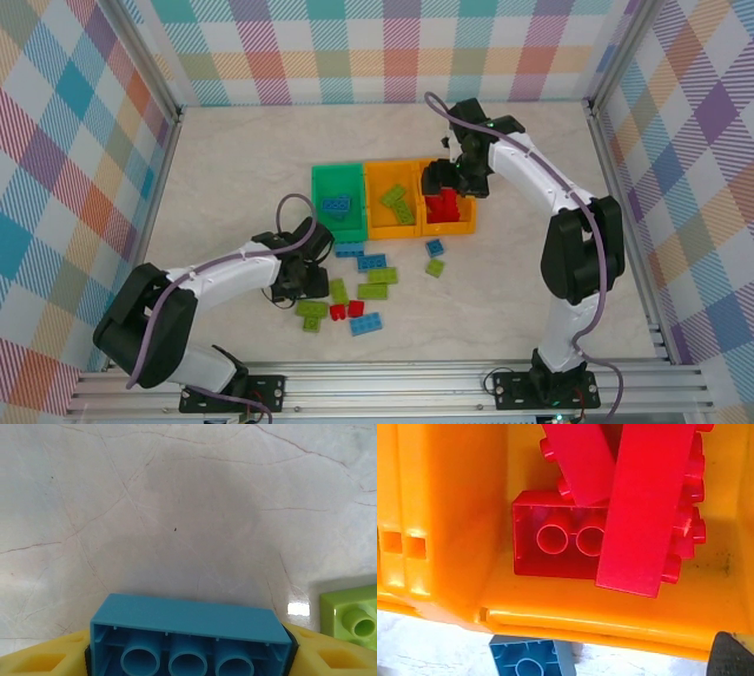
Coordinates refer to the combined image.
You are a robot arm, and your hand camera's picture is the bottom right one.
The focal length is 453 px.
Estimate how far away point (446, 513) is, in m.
0.144
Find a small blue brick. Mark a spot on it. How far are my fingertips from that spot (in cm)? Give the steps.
Where the fingertips would meet: at (532, 659), depth ≈ 9.3 cm
Small blue brick: at (529, 668), depth ≈ 20.9 cm
Ahead = object depth - fingertip depth = 20.9 - 9.3 = 11.6 cm
Right of the fingertips ≈ 0.0 cm
Down from the fingertips ≈ 4.8 cm
Total distance = √(ahead² + right² + down²) = √(11.6² + 0.0² + 4.8²) = 12.6 cm
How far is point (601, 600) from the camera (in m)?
0.172
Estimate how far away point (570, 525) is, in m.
0.181
